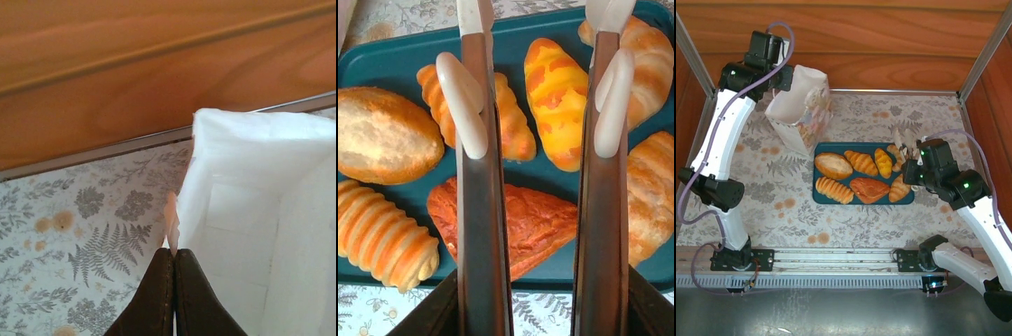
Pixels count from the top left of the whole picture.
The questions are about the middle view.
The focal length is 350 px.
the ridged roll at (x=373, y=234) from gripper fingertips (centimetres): 26.7
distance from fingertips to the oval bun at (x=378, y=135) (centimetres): 27.4
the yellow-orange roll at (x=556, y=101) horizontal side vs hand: right
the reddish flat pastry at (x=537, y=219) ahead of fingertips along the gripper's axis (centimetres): 16.4
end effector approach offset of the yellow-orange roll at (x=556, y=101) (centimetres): 22.0
